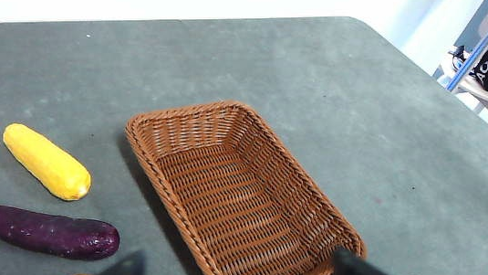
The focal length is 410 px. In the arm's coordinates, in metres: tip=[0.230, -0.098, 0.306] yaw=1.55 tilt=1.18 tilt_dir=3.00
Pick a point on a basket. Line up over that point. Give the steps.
Basket: at (245, 210)
Where the gripper would land: below the image
Error right in the image ≈ 0.085 m
Error up in the image ≈ 0.285 m
Image right, in the arm's axes = (cos(yaw), sin(yaw)) = (cos(1.55), sin(1.55)) = (0.021, 1.000)
Image up, in the arm's axes = (-sin(yaw), cos(yaw)) = (-1.000, 0.021)
Move = error right * image right + error up * image up = 0.085 * (0.021, 1.000) + 0.285 * (-1.000, 0.021) = (-0.283, 0.091) m
Target = tip + move = (0.230, -0.098) + (-0.283, 0.091) = (-0.053, -0.007) m
Length of the move = sqrt((-0.283)^2 + 0.091^2) = 0.297 m
Lined up before moving (within 0.02 m)? 0.297 >= 0.02, so no
